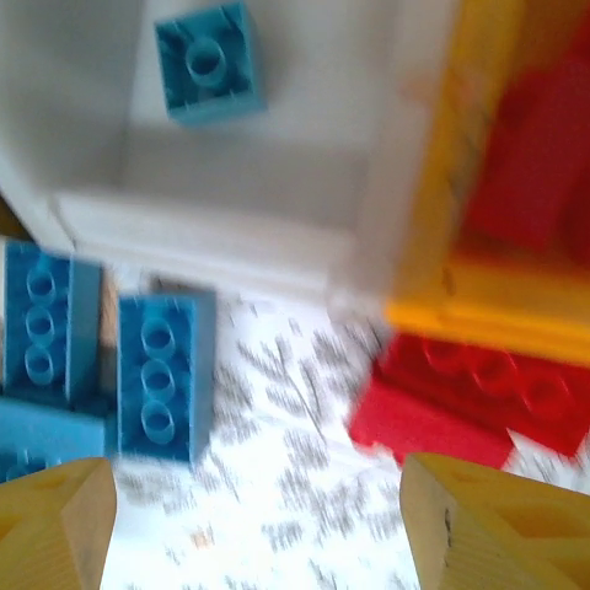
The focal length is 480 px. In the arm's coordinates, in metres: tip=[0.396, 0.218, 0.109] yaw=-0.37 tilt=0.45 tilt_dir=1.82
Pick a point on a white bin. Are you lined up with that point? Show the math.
White bin: pixel (76, 111)
Going straight down, the gripper lands at: (321, 367)
Error right in the picture ~ -0.079 m
Error up in the picture ~ 0.095 m
Picture right, in the arm's axes = (cos(yaw), sin(yaw)) = (cos(-0.37), sin(-0.37)) = (0.932, -0.362)
Picture up, in the arm's axes = (-sin(yaw), cos(yaw)) = (0.362, 0.932)
Move = error right * picture right + error up * picture up = -0.079 * (0.932, -0.362) + 0.095 * (0.362, 0.932) = (-0.039, 0.117) m
Target = tip + move = (0.396, 0.218) + (-0.039, 0.117) = (0.357, 0.335) m
Length of the move = sqrt((-0.039)**2 + 0.117**2) = 0.123 m
Lined up (within 0.02 m)? 0.123 >= 0.02, so no
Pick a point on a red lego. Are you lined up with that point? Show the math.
Red lego: pixel (494, 393)
Going straight down, the gripper lands at: (321, 367)
Error right in the picture ~ 0.057 m
Error up in the picture ~ 0.000 m
Picture right, in the arm's axes = (cos(yaw), sin(yaw)) = (cos(-0.37), sin(-0.37)) = (0.932, -0.362)
Picture up, in the arm's axes = (-sin(yaw), cos(yaw)) = (0.362, 0.932)
Move = error right * picture right + error up * picture up = 0.057 * (0.932, -0.362) + 0.000 * (0.362, 0.932) = (0.053, -0.021) m
Target = tip + move = (0.396, 0.218) + (0.053, -0.021) = (0.449, 0.197) m
Length of the move = sqrt(0.053**2 + (-0.021)**2) = 0.057 m
Lined up (within 0.02 m)? 0.057 >= 0.02, so no
